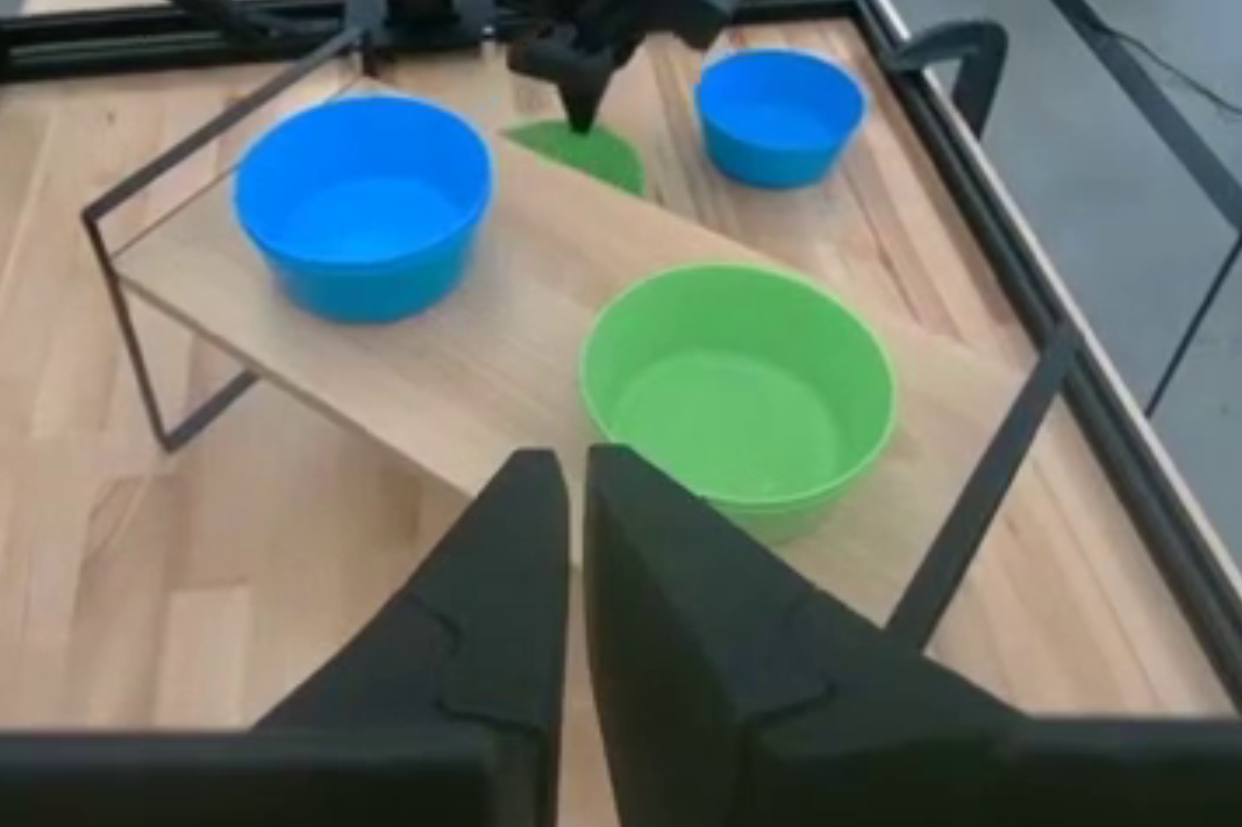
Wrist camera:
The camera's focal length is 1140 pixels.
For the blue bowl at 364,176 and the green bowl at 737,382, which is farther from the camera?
the blue bowl
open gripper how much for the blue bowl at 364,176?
around 0.118 meters
